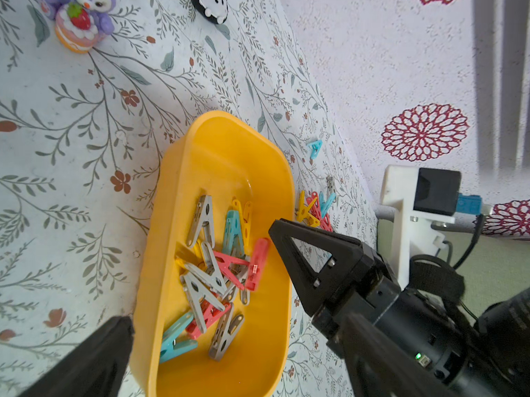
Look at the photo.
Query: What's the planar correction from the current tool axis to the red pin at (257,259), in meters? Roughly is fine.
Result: 0.02 right, 0.09 down
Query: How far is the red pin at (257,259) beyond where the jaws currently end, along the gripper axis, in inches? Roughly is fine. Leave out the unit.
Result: 6
